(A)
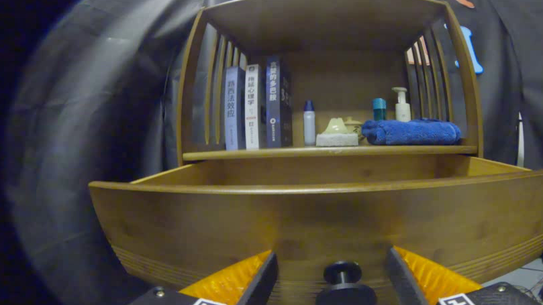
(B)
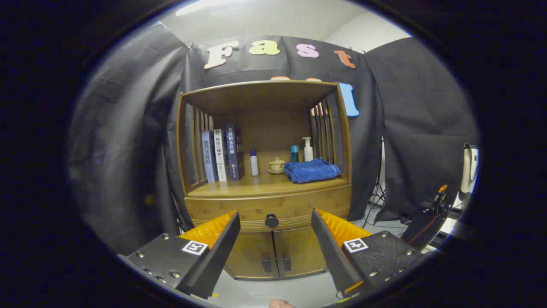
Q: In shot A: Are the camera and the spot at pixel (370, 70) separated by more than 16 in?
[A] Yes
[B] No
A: A
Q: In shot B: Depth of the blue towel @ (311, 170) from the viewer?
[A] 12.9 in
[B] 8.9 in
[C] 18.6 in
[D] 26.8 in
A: C
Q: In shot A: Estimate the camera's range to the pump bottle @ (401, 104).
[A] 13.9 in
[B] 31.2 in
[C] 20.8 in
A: C
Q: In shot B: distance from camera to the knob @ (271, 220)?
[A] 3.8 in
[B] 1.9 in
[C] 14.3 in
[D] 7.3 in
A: C
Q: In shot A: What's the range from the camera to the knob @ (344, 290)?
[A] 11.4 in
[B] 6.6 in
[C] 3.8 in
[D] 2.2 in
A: C
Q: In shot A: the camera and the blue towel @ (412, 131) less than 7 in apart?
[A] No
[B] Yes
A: A
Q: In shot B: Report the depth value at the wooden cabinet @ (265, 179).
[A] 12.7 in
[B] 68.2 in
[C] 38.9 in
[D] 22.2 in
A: D
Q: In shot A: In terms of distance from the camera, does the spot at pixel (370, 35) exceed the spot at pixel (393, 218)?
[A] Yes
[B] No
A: A
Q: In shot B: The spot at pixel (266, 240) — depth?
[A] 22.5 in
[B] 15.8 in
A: B
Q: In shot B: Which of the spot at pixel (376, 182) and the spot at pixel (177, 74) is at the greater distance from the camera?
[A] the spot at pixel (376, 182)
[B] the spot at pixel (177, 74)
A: A
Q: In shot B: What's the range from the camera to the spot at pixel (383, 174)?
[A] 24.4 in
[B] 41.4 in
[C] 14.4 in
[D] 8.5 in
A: B
